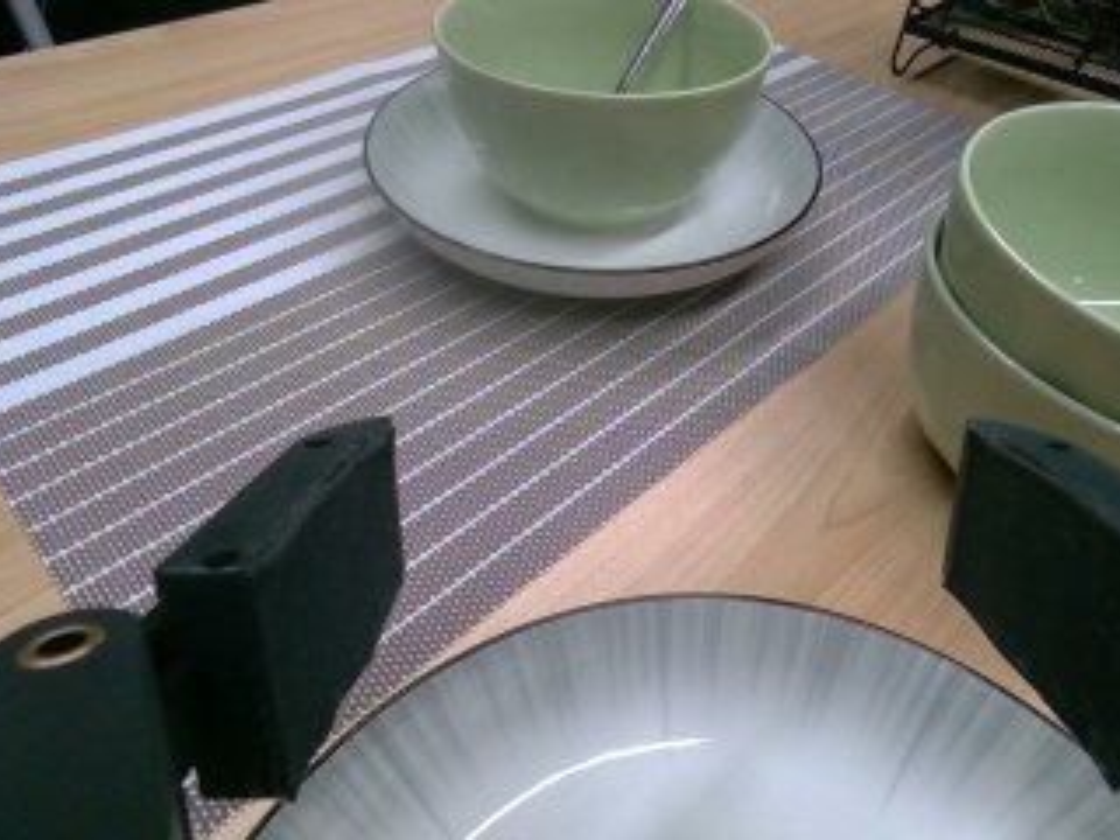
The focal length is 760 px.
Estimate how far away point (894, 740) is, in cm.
18.8
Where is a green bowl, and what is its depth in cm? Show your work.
Position in the image: (600, 155)
Endpoints: (460, 113), (747, 113)
Apparent size = 747 - 460 = 287 px
Physical size ≈ 12.2 cm
Distance = focal length × physical size / apparent size = 760 × 12.2 / 287 = 32.3 cm
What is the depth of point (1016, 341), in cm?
22.1
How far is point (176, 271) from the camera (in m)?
0.292
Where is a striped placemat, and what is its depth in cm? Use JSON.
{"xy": [166, 292], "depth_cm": 28.1}
